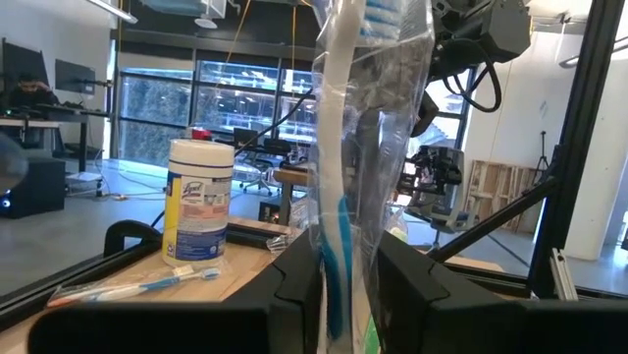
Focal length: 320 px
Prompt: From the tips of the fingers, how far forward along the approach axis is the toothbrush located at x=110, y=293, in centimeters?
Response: Something like 24 centimeters.

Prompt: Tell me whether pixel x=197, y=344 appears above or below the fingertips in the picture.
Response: Pixel x=197, y=344 appears below the fingertips in the picture.

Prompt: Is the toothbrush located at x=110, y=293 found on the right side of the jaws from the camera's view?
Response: no

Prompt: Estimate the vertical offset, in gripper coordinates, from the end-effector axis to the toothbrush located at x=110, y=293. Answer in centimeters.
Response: You'd move 23 centimeters down.

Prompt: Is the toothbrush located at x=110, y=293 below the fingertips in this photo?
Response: Yes.

